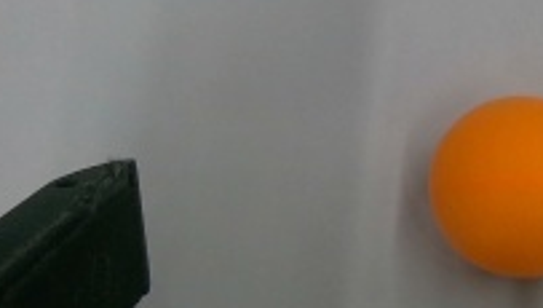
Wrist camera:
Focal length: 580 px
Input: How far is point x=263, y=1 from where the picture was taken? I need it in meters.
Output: 0.176
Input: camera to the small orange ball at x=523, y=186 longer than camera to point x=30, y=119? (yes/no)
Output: no
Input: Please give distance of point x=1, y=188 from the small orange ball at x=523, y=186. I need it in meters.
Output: 0.159
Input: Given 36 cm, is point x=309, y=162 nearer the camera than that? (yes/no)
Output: yes
